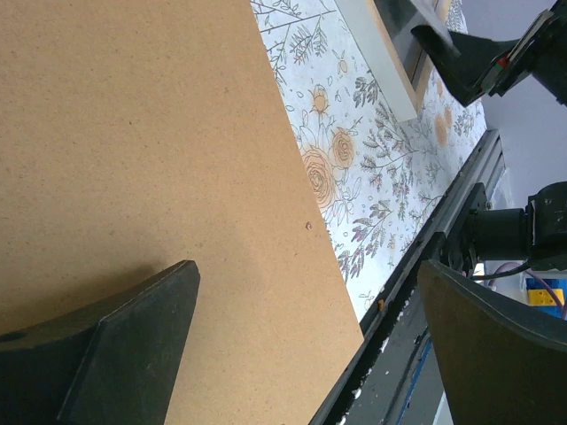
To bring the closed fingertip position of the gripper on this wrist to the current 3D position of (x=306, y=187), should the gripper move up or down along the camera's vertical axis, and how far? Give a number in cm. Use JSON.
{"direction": "up", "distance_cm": 3.6}

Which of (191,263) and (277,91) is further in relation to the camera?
(277,91)

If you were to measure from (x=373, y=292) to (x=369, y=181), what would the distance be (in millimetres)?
87

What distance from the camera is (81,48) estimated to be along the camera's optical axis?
0.471 feet

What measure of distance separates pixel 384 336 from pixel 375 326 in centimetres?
1.8

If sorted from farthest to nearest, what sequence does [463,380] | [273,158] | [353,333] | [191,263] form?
[353,333] > [273,158] > [191,263] > [463,380]

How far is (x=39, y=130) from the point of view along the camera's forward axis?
13.1 centimetres

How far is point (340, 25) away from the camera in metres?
0.28

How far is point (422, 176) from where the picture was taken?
0.38 meters

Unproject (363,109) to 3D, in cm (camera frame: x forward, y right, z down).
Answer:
(29.9, 6.4, -8.2)

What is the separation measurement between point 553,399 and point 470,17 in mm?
701

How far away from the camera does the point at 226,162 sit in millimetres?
189

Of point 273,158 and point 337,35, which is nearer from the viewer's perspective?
point 273,158

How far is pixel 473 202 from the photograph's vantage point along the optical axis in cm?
47.3

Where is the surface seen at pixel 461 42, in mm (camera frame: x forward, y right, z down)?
(331, 161, -154)

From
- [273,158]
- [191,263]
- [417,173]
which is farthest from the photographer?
[417,173]

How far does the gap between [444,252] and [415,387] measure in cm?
13.8

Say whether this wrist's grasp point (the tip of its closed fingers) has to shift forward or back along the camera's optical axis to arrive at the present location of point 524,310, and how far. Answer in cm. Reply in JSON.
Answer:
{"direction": "back", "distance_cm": 6.1}

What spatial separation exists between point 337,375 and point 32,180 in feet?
0.63

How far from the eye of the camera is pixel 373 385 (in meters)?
0.27

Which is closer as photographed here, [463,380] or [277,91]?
[463,380]

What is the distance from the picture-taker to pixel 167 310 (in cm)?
11.9

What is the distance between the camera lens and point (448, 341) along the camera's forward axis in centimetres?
11.3

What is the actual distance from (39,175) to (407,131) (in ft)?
1.02

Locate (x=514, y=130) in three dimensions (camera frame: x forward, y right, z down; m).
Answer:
(0.662, 0.423, -0.151)

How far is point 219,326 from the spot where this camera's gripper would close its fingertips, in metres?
0.06

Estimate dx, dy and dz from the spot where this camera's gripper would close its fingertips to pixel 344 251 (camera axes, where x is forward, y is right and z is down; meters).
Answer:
(0.112, 0.032, 0.007)
